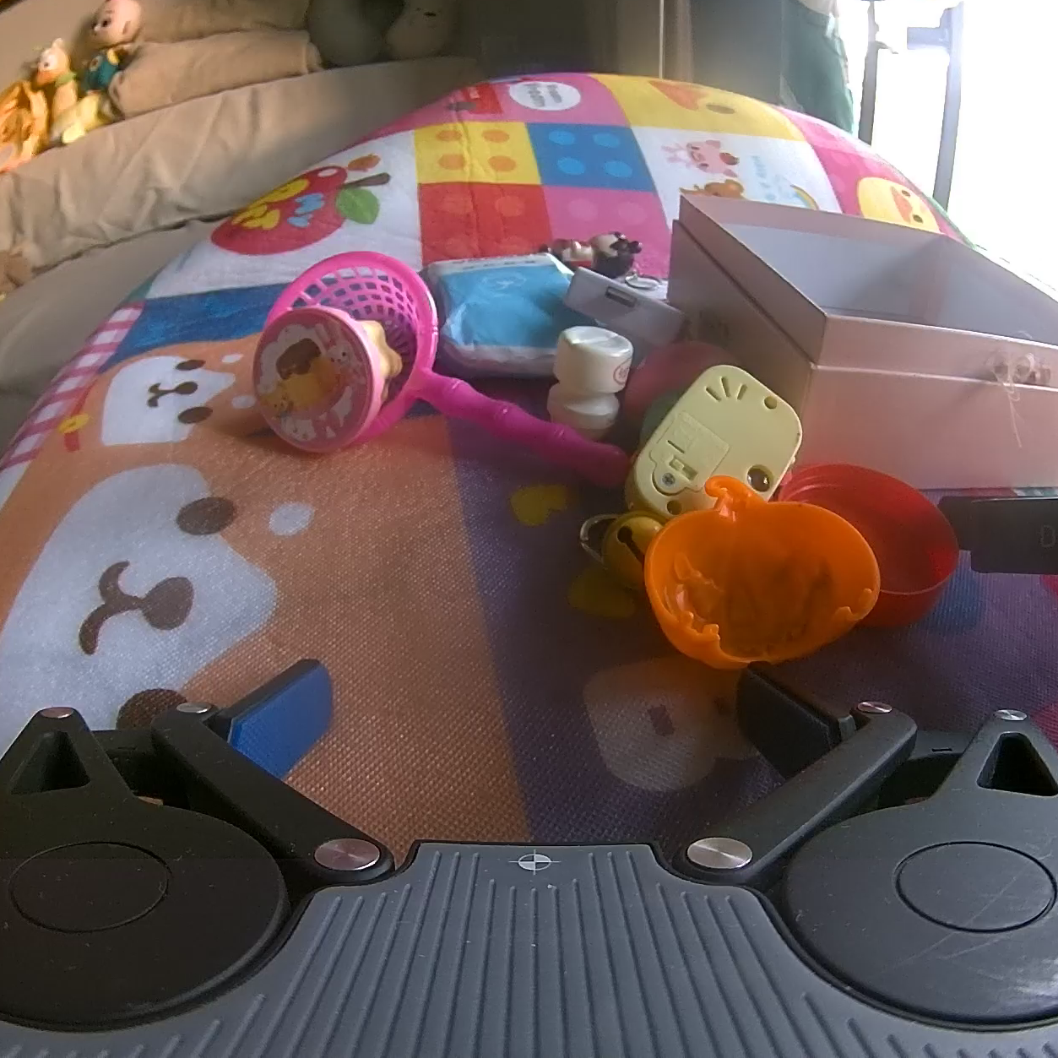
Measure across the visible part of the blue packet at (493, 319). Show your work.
Actual size ≈ 5.8 cm
Edges: (440, 324), (579, 312)
Size in pixels = √((579 - 440)² + (324 - 312)²) = 140 px
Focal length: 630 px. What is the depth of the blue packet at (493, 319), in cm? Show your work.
Distance = focal length × actual size / size in pixels = 630 × 5.8 / 140 = 26.1 cm
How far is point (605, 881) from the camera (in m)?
0.057
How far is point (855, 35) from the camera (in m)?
2.048
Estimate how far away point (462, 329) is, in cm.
24.7
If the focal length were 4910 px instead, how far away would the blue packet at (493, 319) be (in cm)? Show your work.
Distance = focal length × actual size / size in pixels = 4910 × 5.8 / 140 = 203.4 cm
